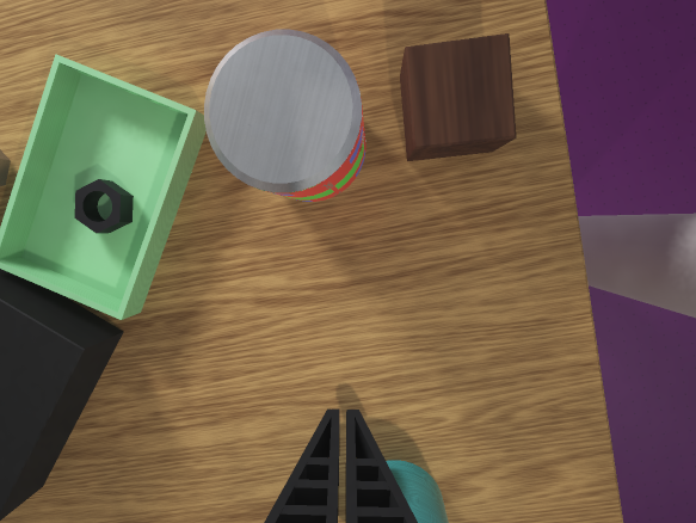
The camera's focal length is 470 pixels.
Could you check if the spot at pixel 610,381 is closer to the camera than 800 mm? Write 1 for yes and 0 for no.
0
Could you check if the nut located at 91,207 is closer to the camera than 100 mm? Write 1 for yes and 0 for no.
0
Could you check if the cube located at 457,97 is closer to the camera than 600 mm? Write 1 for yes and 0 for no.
1
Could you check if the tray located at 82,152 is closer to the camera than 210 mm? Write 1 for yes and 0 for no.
0
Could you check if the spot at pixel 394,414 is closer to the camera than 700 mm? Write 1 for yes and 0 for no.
1
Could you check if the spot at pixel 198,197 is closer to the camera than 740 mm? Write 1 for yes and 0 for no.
1
